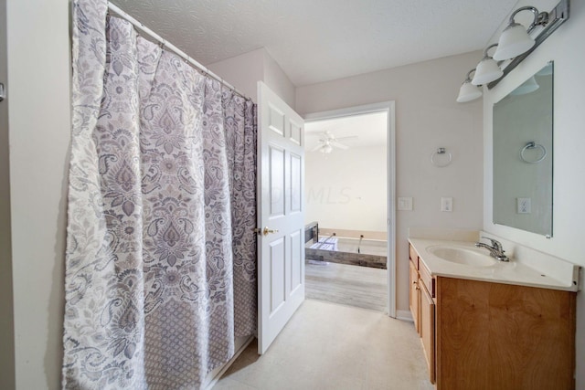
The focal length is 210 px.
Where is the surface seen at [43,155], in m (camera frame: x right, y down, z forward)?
(-0.81, -0.13, 0.67)

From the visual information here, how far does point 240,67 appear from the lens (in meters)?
1.78

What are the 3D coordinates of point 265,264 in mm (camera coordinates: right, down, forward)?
(-198, 509, 1509)

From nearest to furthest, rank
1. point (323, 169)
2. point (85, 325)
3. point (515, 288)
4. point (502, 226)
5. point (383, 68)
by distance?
point (85, 325) → point (515, 288) → point (502, 226) → point (383, 68) → point (323, 169)

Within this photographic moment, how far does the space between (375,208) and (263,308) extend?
162 inches

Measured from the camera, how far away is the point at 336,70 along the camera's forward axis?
2.03m

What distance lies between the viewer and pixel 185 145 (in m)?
1.05

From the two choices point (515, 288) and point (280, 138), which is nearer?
point (515, 288)

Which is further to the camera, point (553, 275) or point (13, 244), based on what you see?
point (553, 275)

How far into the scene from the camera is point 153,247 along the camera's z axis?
0.96m

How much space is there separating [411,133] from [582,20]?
103 cm

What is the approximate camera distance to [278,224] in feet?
5.59

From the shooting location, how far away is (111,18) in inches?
32.3

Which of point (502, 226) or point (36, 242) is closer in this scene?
point (36, 242)

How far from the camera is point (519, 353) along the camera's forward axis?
1.03m

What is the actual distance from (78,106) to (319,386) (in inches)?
73.4

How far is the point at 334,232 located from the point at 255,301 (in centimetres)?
394

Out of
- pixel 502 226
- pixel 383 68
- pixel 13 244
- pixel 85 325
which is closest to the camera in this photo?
pixel 13 244

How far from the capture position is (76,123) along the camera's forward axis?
2.37ft

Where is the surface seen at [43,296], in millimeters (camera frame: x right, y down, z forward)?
(-801, 326, 662)

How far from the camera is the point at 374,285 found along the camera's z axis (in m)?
2.65

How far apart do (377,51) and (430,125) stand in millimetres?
808

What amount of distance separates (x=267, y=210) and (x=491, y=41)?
85.5 inches
